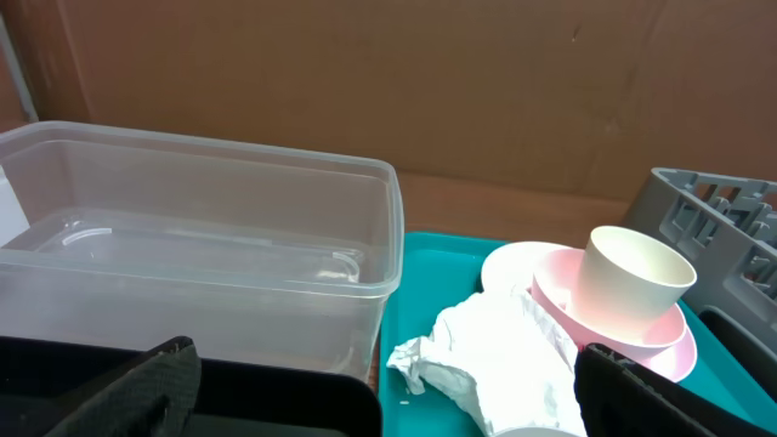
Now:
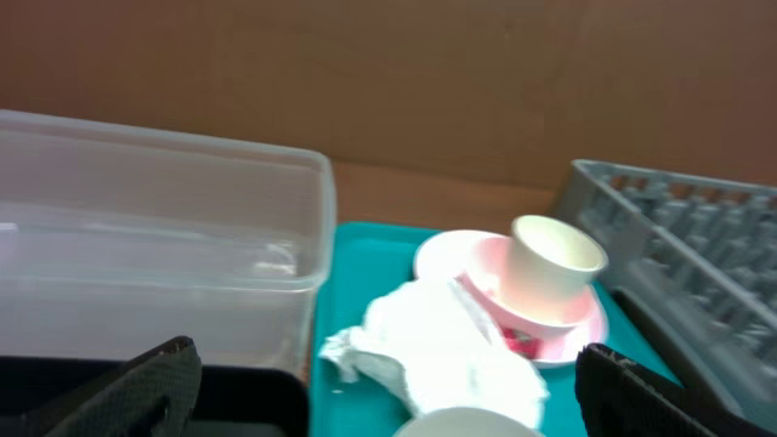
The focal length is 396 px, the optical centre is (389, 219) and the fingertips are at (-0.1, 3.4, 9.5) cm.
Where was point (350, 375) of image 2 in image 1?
[418, 386]
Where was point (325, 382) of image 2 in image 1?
[394, 393]
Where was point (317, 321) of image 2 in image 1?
[382, 331]
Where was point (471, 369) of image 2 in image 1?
[548, 387]
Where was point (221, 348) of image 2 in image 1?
[290, 352]
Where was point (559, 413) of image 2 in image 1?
out of view
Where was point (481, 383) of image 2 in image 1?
[558, 402]
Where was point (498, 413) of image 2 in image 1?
[575, 434]
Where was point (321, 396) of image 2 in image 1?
[389, 406]
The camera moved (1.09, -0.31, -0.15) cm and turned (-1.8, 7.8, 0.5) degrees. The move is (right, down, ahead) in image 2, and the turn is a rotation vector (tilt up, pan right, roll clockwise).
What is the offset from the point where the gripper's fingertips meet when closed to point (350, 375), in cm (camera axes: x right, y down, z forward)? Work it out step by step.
Same point in image 1: (418, 386)
Lens distortion: small, but there's too little parallax to triangulate reliably
Depth by eye ≈ 27.6 cm
Right of the camera = (x - centre x) * depth / focal length = (350 - 389) * 27.6 / 396 = -2.7 cm
Down from the camera = (y - centre y) * depth / focal length = (375 - 219) * 27.6 / 396 = 10.9 cm
From the fingertips = (right, down, depth) - fingertips = (-2.7, 10.9, 27.6) - (-0.1, 3.4, 9.5) = (-2.6, 7.5, 18.1) cm
If I closed now, would that point be between the fingertips? no
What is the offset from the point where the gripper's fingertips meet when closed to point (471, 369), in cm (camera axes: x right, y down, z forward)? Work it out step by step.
Same point in image 1: (548, 387)
Lens distortion: small, but there's too little parallax to triangulate reliably
Depth by eye ≈ 27.1 cm
Right of the camera = (x - centre x) * depth / focal length = (471 - 389) * 27.1 / 396 = 5.6 cm
Down from the camera = (y - centre y) * depth / focal length = (369 - 219) * 27.1 / 396 = 10.3 cm
From the fingertips = (right, down, depth) - fingertips = (5.6, 10.3, 27.1) - (-0.1, 3.4, 9.5) = (5.7, 6.9, 17.6) cm
If I closed now, would that point be between the fingertips? no
